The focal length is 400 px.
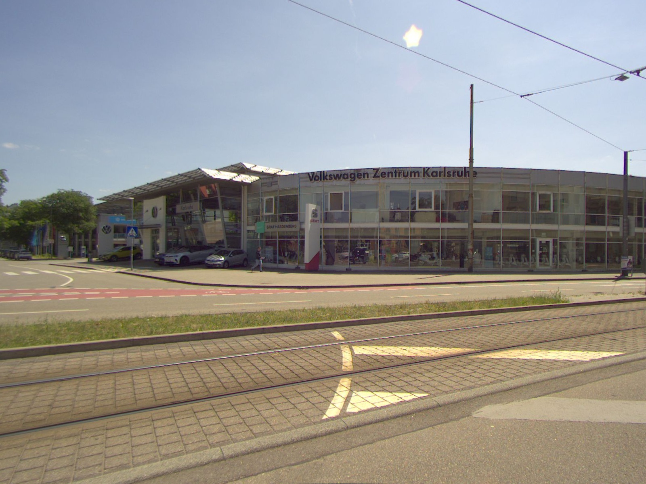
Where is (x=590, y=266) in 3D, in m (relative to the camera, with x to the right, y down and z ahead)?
(20.04, 1.78, 28.65)

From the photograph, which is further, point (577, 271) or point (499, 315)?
point (577, 271)

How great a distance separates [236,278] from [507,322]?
51.0ft

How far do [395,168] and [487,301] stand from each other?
19.5 m

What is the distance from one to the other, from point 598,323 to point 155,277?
68.2ft

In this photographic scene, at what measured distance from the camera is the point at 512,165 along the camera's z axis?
27.9 metres

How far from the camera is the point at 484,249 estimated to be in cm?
2869

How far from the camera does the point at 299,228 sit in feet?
108

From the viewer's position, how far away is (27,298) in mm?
12037

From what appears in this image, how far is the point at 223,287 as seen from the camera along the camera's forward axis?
1646 centimetres

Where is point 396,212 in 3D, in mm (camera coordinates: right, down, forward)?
(5533, -2137, 29750)

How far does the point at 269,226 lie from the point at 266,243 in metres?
1.82

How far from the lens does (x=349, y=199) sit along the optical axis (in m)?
34.3

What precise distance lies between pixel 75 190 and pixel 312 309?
7236 centimetres

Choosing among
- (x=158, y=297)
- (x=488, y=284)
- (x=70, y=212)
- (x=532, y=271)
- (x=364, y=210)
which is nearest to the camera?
(x=158, y=297)

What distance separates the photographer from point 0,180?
64016mm

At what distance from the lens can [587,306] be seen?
9681 mm

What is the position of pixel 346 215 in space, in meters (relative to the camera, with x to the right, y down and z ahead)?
(1.74, -1.84, 29.42)

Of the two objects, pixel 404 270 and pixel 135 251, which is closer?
pixel 404 270

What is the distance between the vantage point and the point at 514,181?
28516 mm

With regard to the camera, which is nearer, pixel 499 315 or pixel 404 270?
pixel 499 315

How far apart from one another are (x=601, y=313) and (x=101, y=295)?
13.9 m

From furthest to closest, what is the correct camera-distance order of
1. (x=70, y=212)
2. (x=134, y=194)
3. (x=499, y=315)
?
(x=70, y=212), (x=134, y=194), (x=499, y=315)
